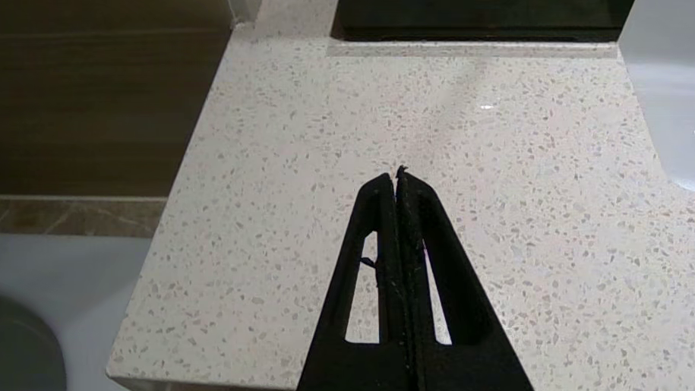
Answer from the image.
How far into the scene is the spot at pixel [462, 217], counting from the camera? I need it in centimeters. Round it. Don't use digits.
thirty centimetres

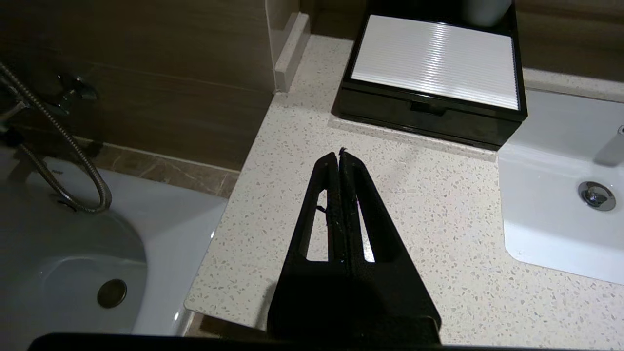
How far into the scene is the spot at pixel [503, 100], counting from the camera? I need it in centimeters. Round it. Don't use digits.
thirty-seven centimetres

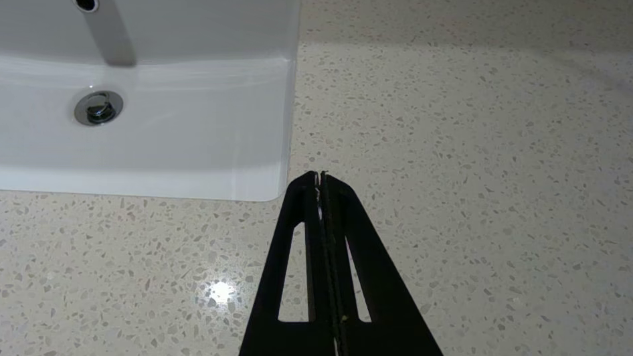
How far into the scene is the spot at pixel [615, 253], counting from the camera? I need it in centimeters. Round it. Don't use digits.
thirty centimetres

